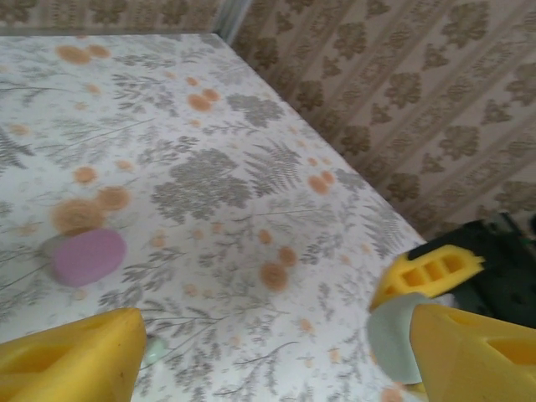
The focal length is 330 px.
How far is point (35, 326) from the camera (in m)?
0.25
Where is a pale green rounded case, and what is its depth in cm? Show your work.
Position in the image: (392, 339)
Opposite edges: (390, 377), (404, 294)
Apparent size = √((404 - 390)² + (377 - 294)²) = 84 px
Actual size ≈ 4.2 cm
Distance = focal length × actual size / apparent size = 330 × 4.2 / 84 = 16.5 cm
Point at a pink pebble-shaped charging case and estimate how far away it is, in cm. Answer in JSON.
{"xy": [88, 256], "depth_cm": 27.8}
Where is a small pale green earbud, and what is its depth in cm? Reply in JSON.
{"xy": [155, 348], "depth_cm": 27.3}
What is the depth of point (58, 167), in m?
0.34
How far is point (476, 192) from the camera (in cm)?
61.2
